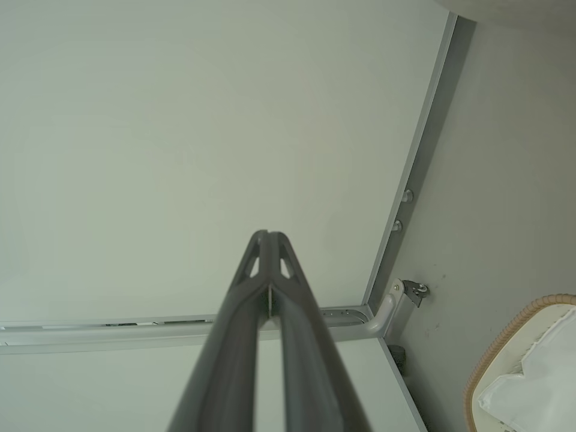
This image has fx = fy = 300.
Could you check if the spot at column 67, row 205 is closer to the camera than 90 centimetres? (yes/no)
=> yes
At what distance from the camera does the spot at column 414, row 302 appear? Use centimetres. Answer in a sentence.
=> Relative to the camera, the spot at column 414, row 302 sits at a depth of 76.2 centimetres.
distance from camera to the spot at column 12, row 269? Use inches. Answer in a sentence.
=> The range from the camera to the spot at column 12, row 269 is 26.9 inches.
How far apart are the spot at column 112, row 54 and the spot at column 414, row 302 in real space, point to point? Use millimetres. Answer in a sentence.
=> The distance separating the spot at column 112, row 54 and the spot at column 414, row 302 is roughly 859 millimetres.
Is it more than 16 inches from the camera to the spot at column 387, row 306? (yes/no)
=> yes
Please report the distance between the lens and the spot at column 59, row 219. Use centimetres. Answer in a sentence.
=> Seen from the camera, the spot at column 59, row 219 lies at a depth of 63.9 centimetres.
